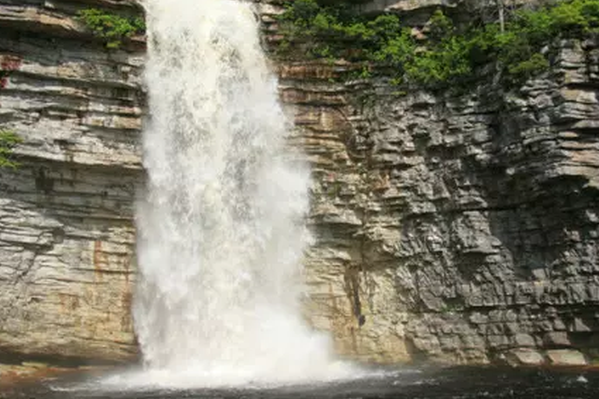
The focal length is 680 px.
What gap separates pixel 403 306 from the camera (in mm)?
22171

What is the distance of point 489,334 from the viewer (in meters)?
20.5

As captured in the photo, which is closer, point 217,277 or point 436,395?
point 436,395

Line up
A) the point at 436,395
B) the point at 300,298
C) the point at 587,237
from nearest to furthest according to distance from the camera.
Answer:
the point at 436,395 < the point at 587,237 < the point at 300,298

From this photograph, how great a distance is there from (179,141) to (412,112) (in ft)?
25.0

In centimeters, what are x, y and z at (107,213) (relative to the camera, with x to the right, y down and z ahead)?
(-618, 45, 2220)

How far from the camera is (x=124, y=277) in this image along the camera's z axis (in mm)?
22326

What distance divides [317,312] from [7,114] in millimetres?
11538

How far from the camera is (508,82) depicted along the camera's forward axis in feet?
66.9

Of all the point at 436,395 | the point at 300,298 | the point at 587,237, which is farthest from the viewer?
the point at 300,298

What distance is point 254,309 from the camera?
21.8m

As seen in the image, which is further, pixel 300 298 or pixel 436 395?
pixel 300 298

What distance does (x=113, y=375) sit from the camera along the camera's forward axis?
2012cm

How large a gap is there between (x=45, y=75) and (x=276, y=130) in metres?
7.47

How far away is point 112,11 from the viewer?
862 inches

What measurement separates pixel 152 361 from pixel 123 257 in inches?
137

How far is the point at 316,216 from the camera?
22867mm

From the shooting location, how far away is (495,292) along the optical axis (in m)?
20.6

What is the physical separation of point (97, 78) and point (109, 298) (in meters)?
7.01

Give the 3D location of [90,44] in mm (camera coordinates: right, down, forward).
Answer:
(-6628, -4930, 21788)

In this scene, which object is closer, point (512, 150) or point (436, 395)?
point (436, 395)

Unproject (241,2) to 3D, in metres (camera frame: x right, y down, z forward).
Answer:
(-2.11, -7.21, 24.94)

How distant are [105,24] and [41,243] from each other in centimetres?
713
